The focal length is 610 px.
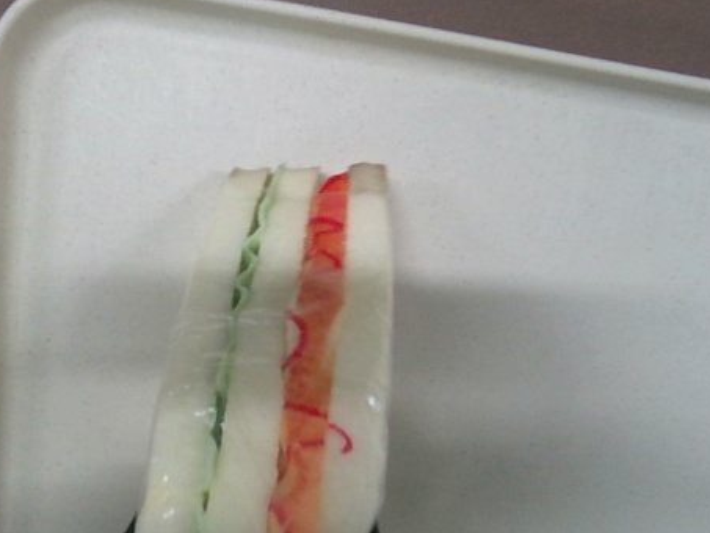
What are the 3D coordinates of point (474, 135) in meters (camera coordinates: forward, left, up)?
(0.197, -0.037, 0.040)

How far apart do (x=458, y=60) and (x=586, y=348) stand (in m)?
0.104

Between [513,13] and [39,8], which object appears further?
[513,13]

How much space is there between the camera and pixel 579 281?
0.681ft

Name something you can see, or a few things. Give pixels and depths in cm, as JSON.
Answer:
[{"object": "cream tray", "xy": [555, 248], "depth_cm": 20.5}, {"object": "sandwich", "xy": [275, 436], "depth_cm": 11.8}]

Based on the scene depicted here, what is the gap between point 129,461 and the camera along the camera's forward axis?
0.634ft

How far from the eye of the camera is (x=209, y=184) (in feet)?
0.615

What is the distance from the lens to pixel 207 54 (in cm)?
18.3

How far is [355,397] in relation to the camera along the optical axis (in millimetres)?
124

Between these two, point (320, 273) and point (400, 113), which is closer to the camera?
point (320, 273)

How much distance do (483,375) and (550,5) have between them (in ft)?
0.387

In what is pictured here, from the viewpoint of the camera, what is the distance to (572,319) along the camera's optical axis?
209 millimetres

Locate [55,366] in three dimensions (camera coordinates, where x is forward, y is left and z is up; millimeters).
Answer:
(187, 97, -32)

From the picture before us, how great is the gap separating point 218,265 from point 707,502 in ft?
0.656

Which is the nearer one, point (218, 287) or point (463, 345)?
point (218, 287)

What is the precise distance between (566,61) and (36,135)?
0.531 feet

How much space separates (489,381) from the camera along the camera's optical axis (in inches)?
8.17

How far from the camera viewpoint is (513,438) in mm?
211
